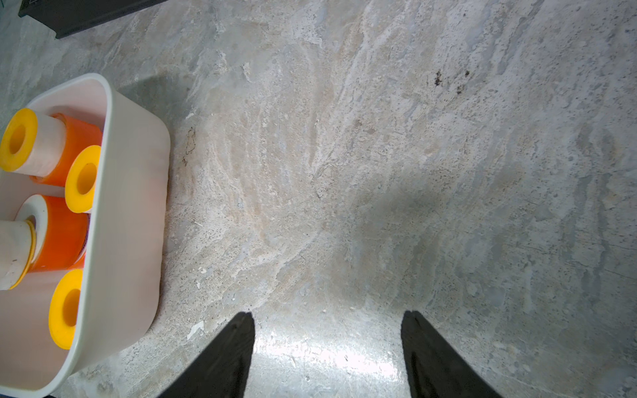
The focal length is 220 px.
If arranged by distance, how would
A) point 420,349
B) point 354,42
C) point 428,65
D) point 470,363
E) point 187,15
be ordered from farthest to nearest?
1. point 187,15
2. point 354,42
3. point 428,65
4. point 470,363
5. point 420,349

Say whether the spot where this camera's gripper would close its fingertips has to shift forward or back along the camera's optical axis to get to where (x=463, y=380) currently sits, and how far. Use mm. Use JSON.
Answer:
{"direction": "back", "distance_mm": 33}

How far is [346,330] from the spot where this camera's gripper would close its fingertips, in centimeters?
7.4

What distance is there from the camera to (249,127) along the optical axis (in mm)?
214

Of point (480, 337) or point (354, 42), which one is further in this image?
point (354, 42)

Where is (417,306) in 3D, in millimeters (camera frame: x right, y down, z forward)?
(62, 67, 147)

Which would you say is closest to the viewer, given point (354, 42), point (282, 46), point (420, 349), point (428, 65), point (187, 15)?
point (420, 349)

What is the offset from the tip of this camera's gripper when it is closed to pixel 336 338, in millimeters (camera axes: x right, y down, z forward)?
(9, 43, 63)

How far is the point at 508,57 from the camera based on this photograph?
0.509 feet

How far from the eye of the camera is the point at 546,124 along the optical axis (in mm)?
142

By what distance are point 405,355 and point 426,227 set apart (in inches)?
3.08

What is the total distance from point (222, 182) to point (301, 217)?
3.48 inches

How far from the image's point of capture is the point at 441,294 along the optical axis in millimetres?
144

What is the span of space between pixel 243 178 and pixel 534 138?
0.22 metres

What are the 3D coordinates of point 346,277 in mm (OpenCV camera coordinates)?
(17, 55, 164)

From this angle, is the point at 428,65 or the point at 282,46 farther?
the point at 282,46

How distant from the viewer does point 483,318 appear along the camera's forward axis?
0.14m

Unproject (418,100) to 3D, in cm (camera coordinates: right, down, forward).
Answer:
(7.2, -6.7, 16.9)

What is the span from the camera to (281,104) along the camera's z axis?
0.21 m

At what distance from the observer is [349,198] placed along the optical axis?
6.81 inches

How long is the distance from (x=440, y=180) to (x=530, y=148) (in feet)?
0.18

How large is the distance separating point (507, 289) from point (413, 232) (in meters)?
0.06

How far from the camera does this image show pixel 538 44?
0.15 meters

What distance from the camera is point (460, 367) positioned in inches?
2.61

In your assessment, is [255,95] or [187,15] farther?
[187,15]

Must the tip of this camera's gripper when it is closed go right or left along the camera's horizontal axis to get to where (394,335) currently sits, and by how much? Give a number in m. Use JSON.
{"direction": "right", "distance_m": 0.047}

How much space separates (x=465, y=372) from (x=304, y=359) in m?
0.13
